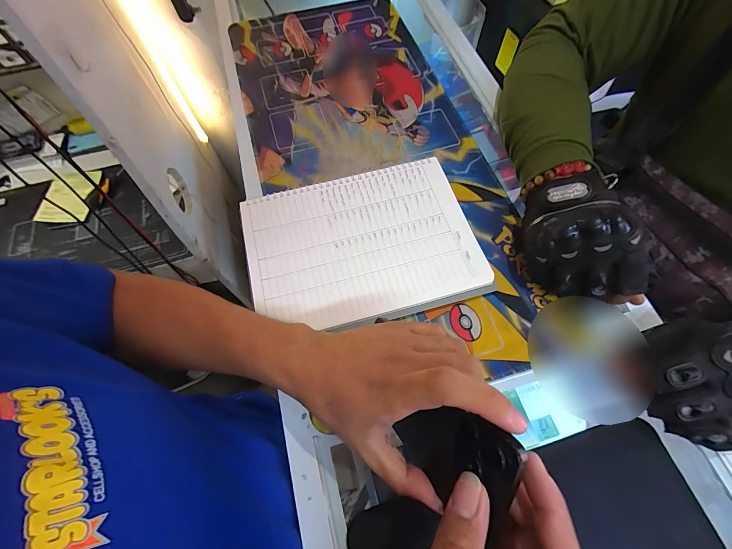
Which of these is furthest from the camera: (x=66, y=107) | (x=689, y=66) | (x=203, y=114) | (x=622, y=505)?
(x=203, y=114)

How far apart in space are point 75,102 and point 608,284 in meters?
0.67

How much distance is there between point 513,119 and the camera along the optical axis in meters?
0.41

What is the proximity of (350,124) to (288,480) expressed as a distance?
44.3 cm

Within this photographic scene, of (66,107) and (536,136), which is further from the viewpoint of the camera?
(66,107)

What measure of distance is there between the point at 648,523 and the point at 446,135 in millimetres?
463

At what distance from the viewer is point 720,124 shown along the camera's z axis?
14.29 inches

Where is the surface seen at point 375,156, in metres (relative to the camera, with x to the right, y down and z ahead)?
(0.013, -0.160, 0.447)

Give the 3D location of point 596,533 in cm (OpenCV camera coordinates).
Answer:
(19.6, 22.0, 27.8)

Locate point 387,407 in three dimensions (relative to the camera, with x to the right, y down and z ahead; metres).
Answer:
(0.013, 0.085, 0.208)

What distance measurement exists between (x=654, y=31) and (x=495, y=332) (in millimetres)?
406

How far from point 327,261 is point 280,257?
54 mm

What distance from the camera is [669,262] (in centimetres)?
38.9

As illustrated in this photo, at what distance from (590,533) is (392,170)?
1.346 feet

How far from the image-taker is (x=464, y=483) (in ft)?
0.61

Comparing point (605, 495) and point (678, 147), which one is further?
point (678, 147)

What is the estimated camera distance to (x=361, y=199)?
0.41m

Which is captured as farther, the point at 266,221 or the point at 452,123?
the point at 452,123

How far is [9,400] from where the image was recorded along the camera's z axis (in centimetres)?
16.3

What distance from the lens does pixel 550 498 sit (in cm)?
17.3

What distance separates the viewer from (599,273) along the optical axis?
30.2 centimetres

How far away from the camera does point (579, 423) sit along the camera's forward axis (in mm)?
309

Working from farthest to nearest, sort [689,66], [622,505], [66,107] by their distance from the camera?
[66,107], [689,66], [622,505]
